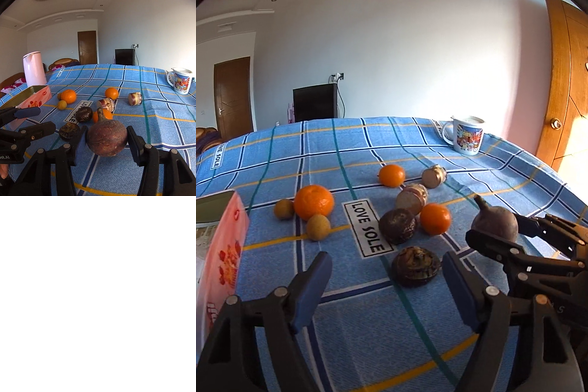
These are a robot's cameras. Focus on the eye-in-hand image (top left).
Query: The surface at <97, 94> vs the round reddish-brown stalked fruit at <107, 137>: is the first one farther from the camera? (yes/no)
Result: Yes.
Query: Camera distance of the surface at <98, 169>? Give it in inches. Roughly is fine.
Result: Around 4 inches.
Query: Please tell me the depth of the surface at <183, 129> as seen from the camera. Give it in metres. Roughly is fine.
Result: Around 0.13 metres.
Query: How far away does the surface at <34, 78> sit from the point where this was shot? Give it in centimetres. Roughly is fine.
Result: Around 44 centimetres.
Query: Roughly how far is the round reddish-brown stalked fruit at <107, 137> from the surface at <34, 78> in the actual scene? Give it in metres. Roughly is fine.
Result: Around 0.54 metres.
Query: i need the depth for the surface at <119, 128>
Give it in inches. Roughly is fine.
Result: Around 4 inches.
